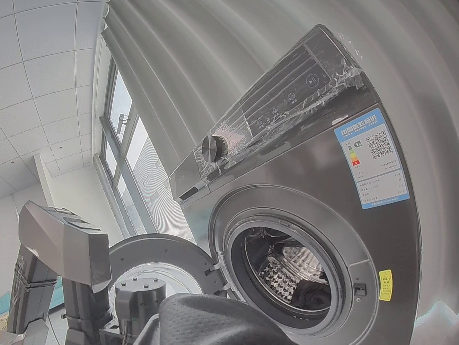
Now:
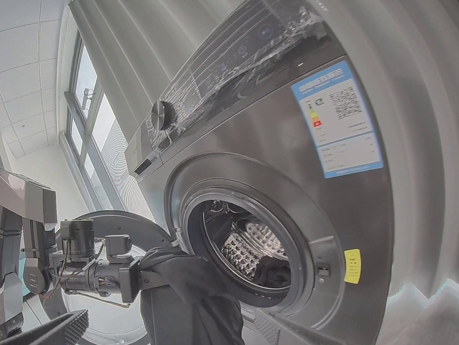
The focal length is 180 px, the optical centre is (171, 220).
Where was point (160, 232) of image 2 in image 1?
[203, 255]
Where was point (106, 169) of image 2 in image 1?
[139, 191]
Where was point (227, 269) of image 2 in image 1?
[267, 293]
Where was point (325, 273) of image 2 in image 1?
[362, 293]
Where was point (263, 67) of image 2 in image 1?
[310, 113]
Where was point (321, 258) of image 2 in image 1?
[359, 279]
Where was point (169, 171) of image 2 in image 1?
[216, 199]
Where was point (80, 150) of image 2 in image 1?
[113, 172]
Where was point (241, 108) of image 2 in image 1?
[289, 147]
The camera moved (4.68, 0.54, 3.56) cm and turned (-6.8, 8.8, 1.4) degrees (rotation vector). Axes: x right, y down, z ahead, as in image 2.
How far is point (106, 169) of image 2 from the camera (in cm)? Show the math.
Same point in image 1: (139, 191)
Lens distortion: small
Corrected for the turn = (139, 191) rotated by (6.8, -8.8, -1.4) degrees = (107, 168)
Disparity in x = 107 − 106 = 1 px, too small to triangulate
Depth by eye ≈ 269.9 cm
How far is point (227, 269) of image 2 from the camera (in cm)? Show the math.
Same point in image 1: (267, 293)
Lens distortion: too large to triangulate
Depth by eye ≈ 52.4 cm
